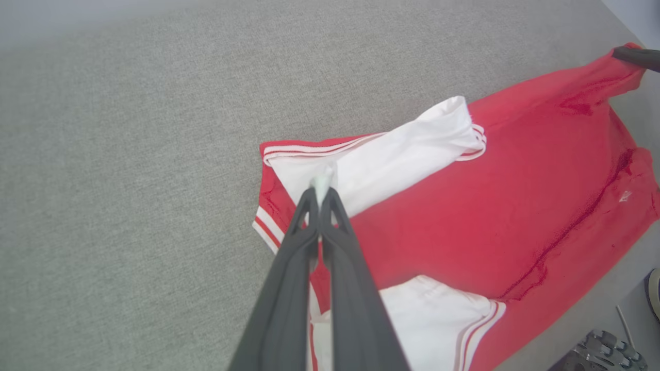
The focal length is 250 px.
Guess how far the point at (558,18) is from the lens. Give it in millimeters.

366 millimeters

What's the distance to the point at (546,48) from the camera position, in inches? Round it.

13 inches

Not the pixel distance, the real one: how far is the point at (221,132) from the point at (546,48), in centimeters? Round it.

43 centimeters

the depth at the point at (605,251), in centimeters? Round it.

24 centimeters

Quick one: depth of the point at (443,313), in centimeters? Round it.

19 centimeters

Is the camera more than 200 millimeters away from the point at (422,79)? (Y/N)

Y

